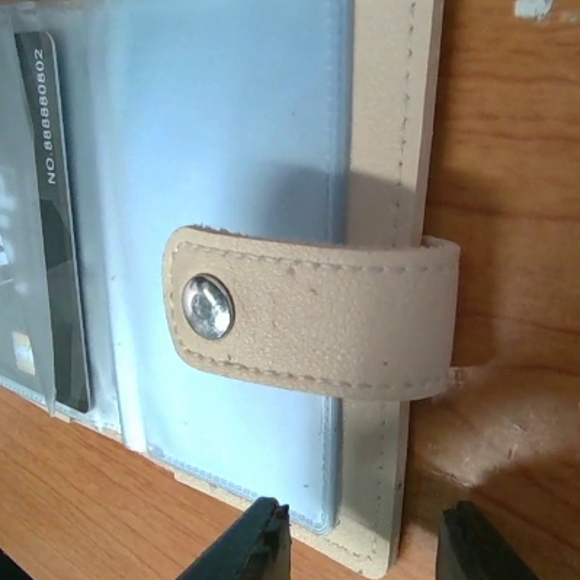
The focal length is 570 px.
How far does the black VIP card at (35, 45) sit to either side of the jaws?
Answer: 7.0 centimeters left.
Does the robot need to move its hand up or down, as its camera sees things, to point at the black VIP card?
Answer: Up.
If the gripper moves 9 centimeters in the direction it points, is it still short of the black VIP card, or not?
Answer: No.
